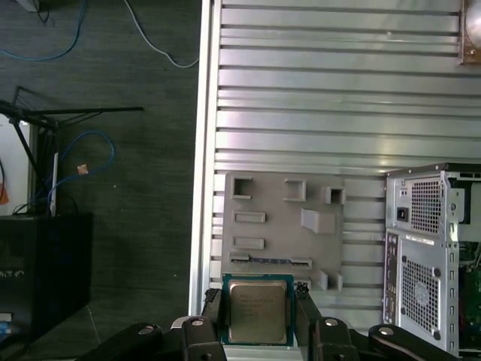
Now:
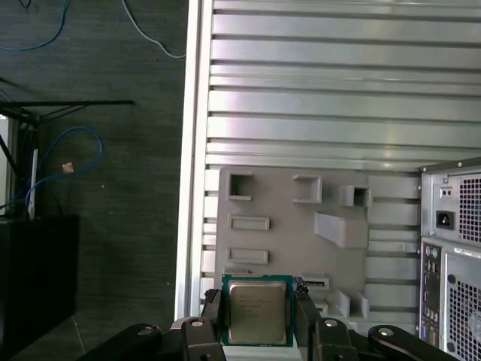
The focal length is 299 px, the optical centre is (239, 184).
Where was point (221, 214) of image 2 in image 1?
[226, 210]
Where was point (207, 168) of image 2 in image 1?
[215, 173]
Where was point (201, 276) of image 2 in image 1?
[211, 259]
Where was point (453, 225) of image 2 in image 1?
[407, 218]
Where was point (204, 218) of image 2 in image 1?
[213, 213]
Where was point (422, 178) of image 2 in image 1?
[387, 181]
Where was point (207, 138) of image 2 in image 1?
[215, 149]
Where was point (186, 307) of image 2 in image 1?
[198, 284]
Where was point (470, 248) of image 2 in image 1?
[416, 235]
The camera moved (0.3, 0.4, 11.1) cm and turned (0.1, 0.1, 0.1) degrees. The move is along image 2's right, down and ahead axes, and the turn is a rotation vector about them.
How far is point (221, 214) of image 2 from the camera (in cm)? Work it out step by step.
Same point in image 1: (226, 210)
Lens distortion: small
Corrected for the turn = (226, 210) rotated by (-0.1, -0.1, -0.1) degrees = (226, 211)
Shift in x = 226 - 221 = 5 px, too small to triangulate
Depth ≈ 43.6 cm
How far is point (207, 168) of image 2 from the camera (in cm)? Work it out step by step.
Same point in image 1: (215, 173)
Lens distortion: small
Corrected for the turn = (215, 173) rotated by (-0.1, -0.1, -0.1) degrees = (214, 174)
Shift in x = 214 - 207 = 7 px, too small to triangulate
Depth ≈ 45.0 cm
